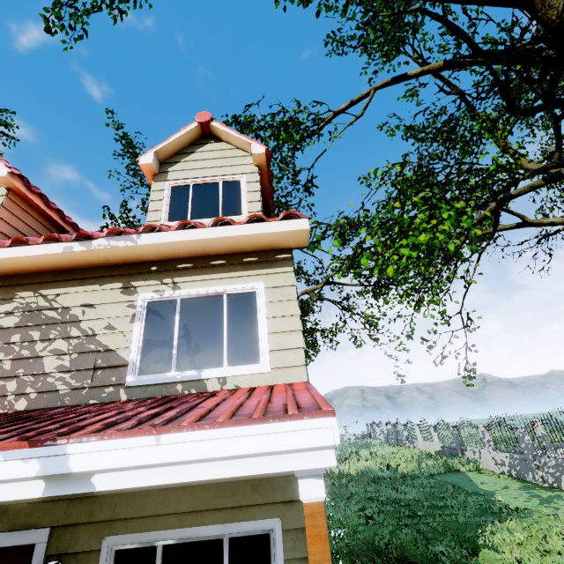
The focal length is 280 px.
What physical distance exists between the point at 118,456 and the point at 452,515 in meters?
12.6

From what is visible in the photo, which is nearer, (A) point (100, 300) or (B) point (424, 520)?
(A) point (100, 300)

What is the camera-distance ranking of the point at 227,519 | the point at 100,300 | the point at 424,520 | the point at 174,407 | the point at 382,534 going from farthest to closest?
1. the point at 424,520
2. the point at 382,534
3. the point at 100,300
4. the point at 227,519
5. the point at 174,407

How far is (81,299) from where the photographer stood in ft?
14.8

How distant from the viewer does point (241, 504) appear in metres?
3.26

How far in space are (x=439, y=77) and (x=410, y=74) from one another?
14.8 m

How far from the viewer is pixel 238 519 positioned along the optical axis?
321cm

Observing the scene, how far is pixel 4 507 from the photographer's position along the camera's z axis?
3334mm

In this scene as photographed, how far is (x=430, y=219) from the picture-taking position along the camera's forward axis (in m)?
6.69

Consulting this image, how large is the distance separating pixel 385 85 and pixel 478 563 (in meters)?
14.1

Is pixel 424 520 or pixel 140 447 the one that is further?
pixel 424 520

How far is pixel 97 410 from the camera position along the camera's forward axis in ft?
10.0

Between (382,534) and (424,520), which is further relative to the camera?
(424,520)

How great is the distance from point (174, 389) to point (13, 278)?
11.4 feet

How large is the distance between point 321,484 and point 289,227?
3.36 metres

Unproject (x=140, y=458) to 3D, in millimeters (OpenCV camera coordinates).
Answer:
(-880, 1099, 1754)

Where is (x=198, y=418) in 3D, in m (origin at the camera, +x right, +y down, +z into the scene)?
(-0.60, 0.98, 2.02)

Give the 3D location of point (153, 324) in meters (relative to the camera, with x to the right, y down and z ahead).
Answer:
(-1.97, 0.66, 4.33)

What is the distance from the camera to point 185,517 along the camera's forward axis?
127 inches

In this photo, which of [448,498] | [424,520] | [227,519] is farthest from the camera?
[448,498]

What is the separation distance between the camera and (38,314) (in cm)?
442

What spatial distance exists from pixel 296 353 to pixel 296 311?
2.09 ft

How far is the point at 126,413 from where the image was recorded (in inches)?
105
